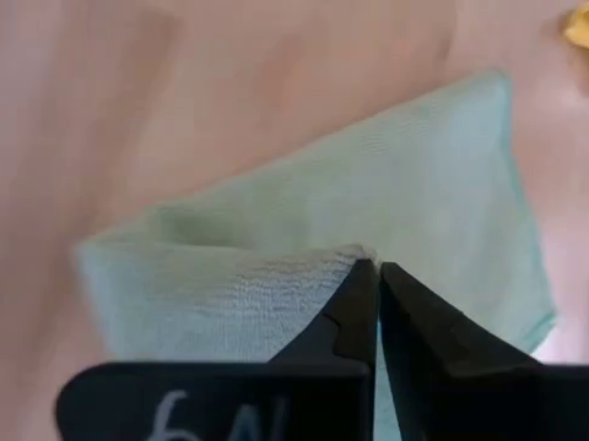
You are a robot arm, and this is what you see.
How far is the surface at (226, 232) from where the picture was taken (cm)?
16.1
Camera distance of the surface at (295, 82) (cm)?
17.7
Checking: how far is the surface at (584, 130) from my camera right now (cm)?
32.0
Give the depth of the surface at (4, 293) relative to the camera. Give it in cm.
12.7
how far away is the surface at (524, 103) from the camera in this shot
Give it in cm.
27.1
From the camera, how far is the surface at (246, 177) (cm)?
16.5
Distance from camera to the surface at (174, 134): does it exceed 11cm?
Yes.
Taking depth into account, what's the distance between the surface at (295, 82) and the surface at (524, 103) (cm)?
19.1
